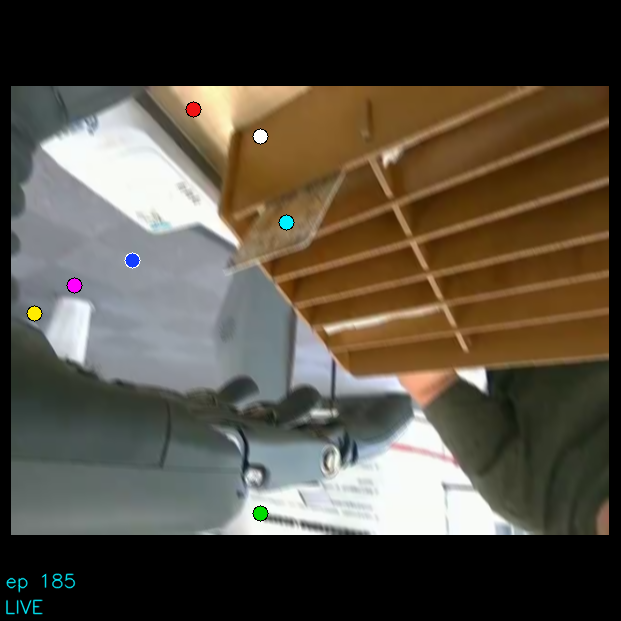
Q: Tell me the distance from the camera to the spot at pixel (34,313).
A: The depth is 10.1 ft.
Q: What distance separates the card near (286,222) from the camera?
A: 0.6 ft from the camera.
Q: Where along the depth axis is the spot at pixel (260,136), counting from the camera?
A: Roughly 0.8 ft from the viewpoint.
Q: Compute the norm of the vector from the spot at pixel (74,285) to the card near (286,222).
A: Somewhere around 9.1 ft.
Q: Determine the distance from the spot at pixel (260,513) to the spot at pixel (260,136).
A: Roughly 20.3 ft.
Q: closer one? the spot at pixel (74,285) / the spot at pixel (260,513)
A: It looks like the spot at pixel (74,285) is nearer.
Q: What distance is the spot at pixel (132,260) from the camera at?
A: Somewhere near 7.0 ft.
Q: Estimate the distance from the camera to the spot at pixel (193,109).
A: Approximately 0.8 ft.
